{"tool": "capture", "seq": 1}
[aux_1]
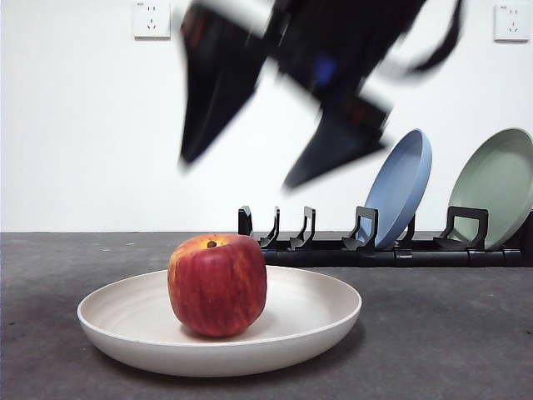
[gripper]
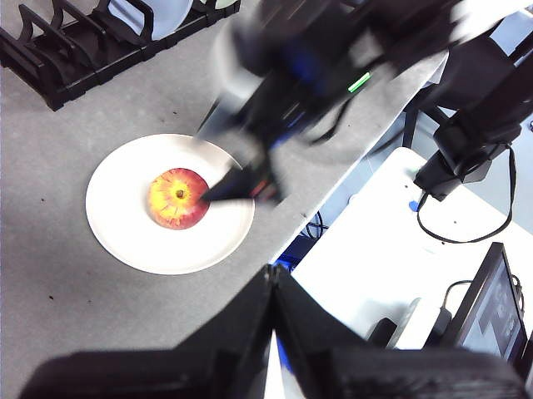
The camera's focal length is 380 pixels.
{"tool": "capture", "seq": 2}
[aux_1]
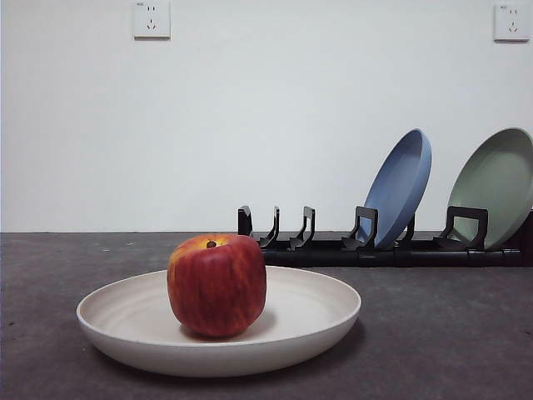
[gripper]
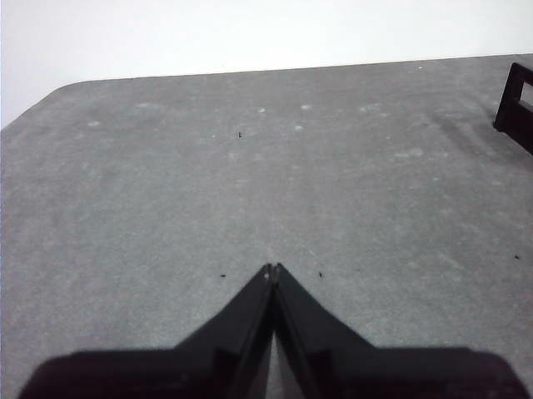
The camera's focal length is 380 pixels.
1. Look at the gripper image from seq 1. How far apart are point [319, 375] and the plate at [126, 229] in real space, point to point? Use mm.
Approx. 427 mm
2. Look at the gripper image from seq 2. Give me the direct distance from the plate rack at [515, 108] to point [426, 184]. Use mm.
Approx. 160 mm
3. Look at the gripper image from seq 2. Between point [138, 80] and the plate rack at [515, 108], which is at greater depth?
Point [138, 80]
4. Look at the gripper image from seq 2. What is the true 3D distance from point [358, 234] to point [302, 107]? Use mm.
Approx. 289 mm
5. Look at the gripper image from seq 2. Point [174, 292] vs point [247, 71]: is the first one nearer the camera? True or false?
True
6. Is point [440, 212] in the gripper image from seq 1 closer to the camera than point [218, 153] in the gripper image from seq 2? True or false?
False
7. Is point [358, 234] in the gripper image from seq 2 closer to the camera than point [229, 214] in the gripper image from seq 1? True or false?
True
